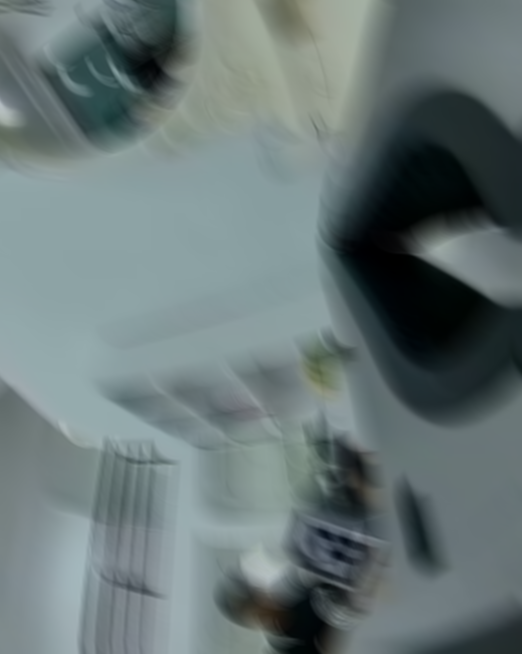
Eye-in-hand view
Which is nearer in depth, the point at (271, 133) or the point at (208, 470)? the point at (271, 133)
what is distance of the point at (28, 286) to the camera 0.88 metres
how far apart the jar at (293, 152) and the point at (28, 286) 1.13 metres
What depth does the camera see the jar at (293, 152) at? 0.55 metres
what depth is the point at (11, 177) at 0.51 metres
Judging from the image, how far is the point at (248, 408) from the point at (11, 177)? 1.56 metres
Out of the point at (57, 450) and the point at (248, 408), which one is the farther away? the point at (57, 450)
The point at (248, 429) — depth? 1.63 metres
